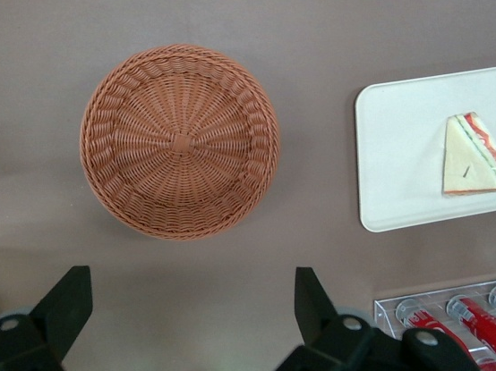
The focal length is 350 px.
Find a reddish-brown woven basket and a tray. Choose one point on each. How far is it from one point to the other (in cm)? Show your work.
Reddish-brown woven basket: at (180, 130), depth ≈ 54.7 cm
Tray: at (401, 115), depth ≈ 59.4 cm
Difference across the image ≈ 37.5 cm
Depth difference = 59.4 - 54.7 = 4.7 cm
Straight-line distance = √(difference across the image² + depth difference²) = √(37.5² + 4.7²) = 37.8 cm
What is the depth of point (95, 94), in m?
0.480
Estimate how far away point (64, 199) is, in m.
0.566
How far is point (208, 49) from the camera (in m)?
0.481
